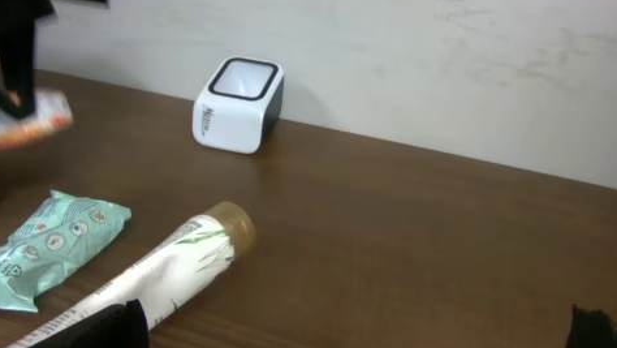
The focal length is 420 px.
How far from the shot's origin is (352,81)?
1.973ft

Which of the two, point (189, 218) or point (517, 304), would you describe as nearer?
point (517, 304)

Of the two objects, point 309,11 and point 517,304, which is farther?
point 309,11

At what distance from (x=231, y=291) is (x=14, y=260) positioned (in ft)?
0.459

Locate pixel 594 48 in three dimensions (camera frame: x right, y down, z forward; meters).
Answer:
(0.354, -0.155, 0.491)

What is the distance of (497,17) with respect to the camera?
509 mm

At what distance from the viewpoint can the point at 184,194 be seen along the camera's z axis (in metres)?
0.451

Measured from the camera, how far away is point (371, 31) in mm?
563

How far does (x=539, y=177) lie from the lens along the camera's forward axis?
561mm

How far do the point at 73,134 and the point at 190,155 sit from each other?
15.2cm

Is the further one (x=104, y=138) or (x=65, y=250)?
(x=104, y=138)

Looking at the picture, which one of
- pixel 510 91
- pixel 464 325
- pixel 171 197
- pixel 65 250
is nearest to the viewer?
pixel 65 250

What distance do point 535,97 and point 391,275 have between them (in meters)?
0.344

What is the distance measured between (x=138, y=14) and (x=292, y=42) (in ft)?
0.789

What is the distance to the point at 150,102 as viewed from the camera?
66.3 centimetres

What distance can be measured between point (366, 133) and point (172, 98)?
1.021ft

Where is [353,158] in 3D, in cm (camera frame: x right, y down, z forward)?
(6.1, -2.1, 56.1)

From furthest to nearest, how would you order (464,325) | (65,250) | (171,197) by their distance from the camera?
(171,197)
(464,325)
(65,250)

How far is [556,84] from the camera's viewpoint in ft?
1.710

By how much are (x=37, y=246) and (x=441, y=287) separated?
30.1 centimetres

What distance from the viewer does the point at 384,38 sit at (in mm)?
561

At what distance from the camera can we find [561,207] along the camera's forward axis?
19.46 inches

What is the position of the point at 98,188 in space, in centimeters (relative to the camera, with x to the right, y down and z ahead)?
(-21.2, 1.5, 44.8)
